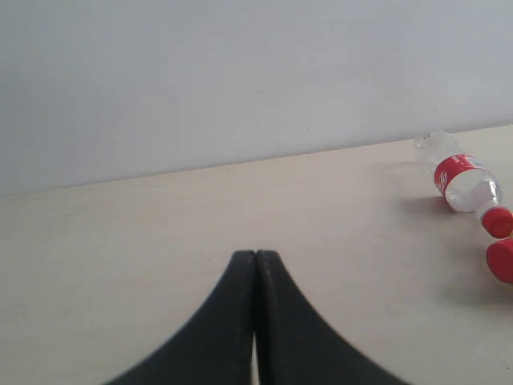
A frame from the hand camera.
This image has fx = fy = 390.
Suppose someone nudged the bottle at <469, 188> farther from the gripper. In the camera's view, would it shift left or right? Right.
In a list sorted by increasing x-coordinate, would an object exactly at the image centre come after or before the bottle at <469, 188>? Before.
